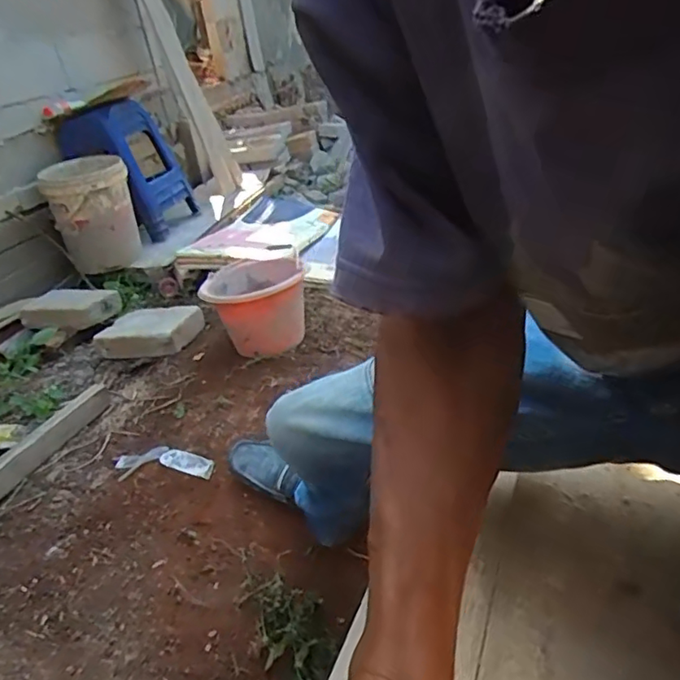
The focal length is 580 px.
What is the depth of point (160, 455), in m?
1.097
